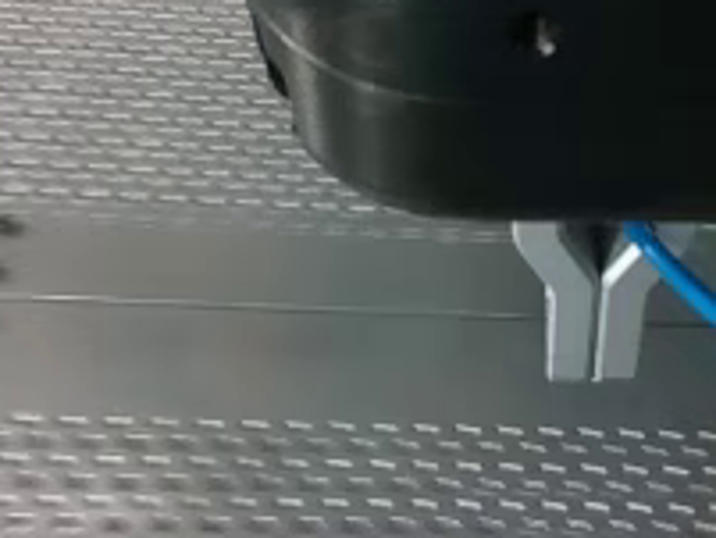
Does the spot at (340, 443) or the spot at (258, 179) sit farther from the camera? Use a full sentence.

Of the spot at (340, 443) and the spot at (258, 179), the one with the larger depth is the spot at (258, 179).

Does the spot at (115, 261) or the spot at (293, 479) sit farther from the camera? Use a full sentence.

Of the spot at (115, 261) and the spot at (293, 479), the one with the larger depth is the spot at (115, 261).

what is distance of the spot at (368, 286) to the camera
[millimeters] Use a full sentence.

From the lens, the spot at (368, 286) is about 567 mm away.

